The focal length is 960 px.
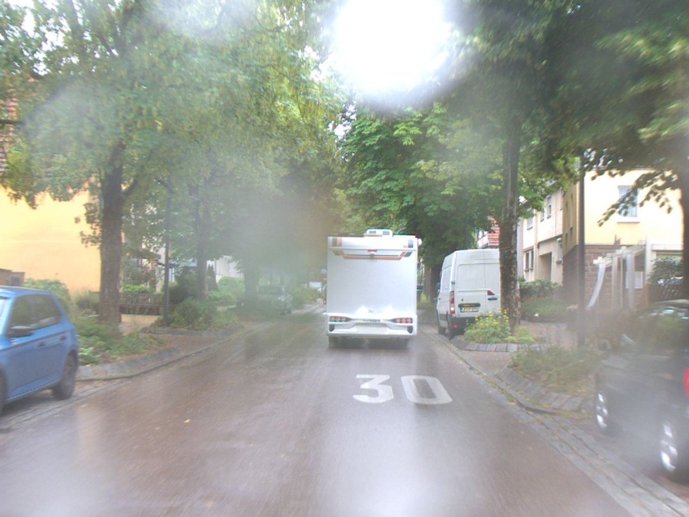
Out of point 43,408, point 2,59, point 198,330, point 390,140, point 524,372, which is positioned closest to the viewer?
point 43,408

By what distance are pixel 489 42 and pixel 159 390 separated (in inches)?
272

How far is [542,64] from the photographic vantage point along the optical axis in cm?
1107

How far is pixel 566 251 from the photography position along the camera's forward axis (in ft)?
144

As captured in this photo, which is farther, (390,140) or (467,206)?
(467,206)

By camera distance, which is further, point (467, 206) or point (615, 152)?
point (467, 206)

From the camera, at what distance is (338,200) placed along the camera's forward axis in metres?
44.9

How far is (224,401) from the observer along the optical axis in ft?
42.1

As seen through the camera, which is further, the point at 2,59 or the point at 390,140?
the point at 390,140

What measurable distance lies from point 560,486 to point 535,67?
5260 mm

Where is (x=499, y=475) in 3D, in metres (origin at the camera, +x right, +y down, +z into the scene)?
(1.29, 1.71, 7.88)

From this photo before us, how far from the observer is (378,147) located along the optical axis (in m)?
36.4

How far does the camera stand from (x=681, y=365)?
292 inches

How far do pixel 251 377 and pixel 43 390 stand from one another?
171 inches

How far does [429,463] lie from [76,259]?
36.8m

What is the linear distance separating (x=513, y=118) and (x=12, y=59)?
10.1 metres

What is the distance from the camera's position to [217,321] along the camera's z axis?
2903 cm

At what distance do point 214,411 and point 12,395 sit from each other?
2310mm

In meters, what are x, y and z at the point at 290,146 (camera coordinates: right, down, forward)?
(-1.22, -2.42, 22.08)

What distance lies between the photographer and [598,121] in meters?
10.6

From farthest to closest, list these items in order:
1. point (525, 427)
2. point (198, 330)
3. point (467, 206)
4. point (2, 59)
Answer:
point (467, 206) > point (198, 330) > point (2, 59) > point (525, 427)

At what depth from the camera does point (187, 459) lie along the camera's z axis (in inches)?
336

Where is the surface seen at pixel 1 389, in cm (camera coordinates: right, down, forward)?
(-381, 139, 1088)
